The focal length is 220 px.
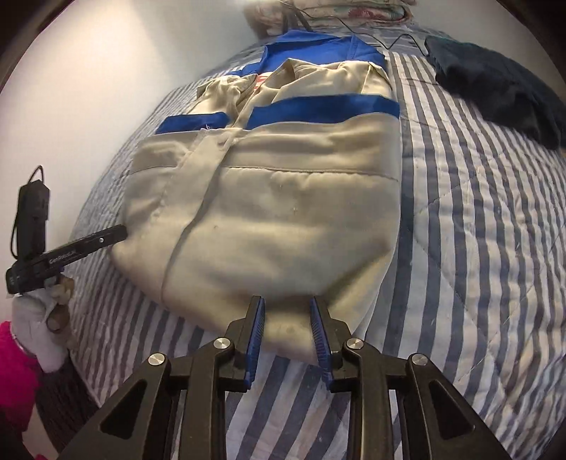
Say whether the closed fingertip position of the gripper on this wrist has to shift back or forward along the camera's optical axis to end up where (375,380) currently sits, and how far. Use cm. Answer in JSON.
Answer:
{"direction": "back", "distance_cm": 7.3}

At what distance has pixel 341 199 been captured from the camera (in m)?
0.120

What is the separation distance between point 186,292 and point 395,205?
0.145 m

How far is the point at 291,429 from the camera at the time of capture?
99 millimetres

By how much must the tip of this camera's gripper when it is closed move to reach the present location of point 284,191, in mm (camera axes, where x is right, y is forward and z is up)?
(0, 8, 70)

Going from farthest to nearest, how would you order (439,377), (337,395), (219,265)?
(219,265), (337,395), (439,377)

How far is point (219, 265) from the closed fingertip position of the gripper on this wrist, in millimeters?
47

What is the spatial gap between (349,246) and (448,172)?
0.125 meters

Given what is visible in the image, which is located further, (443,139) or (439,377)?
(443,139)

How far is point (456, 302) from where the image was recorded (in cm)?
10.3

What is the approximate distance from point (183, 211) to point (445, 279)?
7.87 inches

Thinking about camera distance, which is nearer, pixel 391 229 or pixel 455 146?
pixel 391 229

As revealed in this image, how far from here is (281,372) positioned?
0.119m

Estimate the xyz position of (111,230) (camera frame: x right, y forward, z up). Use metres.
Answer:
(-0.210, 0.208, 0.018)

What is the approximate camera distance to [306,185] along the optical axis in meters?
0.132

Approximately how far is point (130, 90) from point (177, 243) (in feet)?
1.995

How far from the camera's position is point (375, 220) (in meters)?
0.112

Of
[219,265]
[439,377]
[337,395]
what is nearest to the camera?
[439,377]

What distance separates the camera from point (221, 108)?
0.260 meters

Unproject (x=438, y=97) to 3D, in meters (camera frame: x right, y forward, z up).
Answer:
(0.218, 0.193, 0.206)

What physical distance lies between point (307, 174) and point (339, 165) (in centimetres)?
2.2

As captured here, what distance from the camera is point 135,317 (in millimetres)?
176

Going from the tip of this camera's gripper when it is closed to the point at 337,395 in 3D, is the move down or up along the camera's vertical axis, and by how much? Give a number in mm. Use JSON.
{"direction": "down", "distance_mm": 52}

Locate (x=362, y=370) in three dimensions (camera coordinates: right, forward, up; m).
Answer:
(0.027, 0.062, -0.043)

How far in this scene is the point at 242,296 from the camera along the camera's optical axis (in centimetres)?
12.7

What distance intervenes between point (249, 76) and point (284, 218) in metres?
0.259
